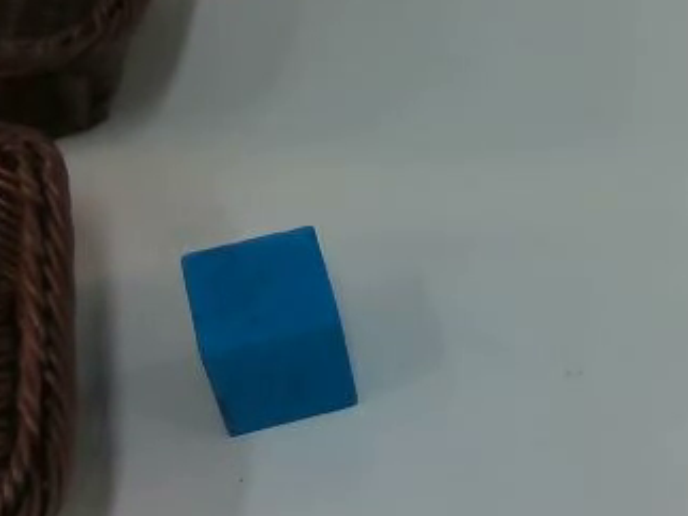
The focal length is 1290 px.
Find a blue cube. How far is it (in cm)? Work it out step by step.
Location: (263, 303)
Edges: (246, 241), (291, 421)
Apparent span = √((291 − 246)² + (421 − 241)²) = 186 px
Actual span ≈ 6.7 cm
Distance = focal length × actual span / apparent span = 1290 × 6.7 / 186 = 46.5 cm
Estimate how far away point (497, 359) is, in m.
0.493
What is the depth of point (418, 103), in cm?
59.0
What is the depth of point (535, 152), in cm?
56.7
